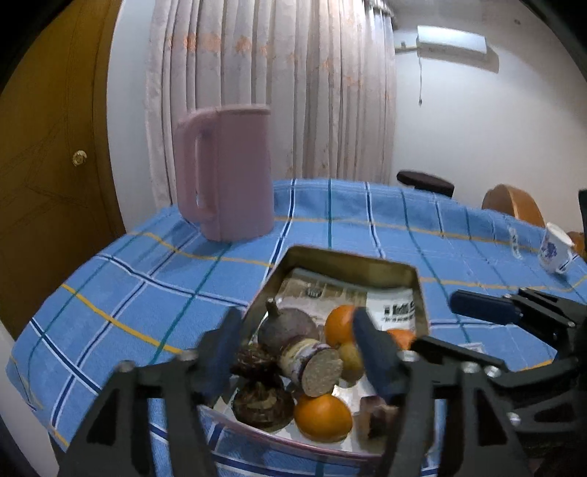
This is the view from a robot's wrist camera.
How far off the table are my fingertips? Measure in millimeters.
70 mm

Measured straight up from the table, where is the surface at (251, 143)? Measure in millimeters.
152 mm

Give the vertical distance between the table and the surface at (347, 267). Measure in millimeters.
23 mm

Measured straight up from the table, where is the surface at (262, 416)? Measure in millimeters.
19 mm

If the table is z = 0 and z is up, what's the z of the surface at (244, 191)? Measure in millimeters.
79 mm

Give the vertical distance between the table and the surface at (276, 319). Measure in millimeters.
43 mm

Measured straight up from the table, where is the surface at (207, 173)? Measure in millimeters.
113 mm

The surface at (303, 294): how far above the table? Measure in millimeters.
0 mm

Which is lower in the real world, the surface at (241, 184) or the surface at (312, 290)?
the surface at (312, 290)

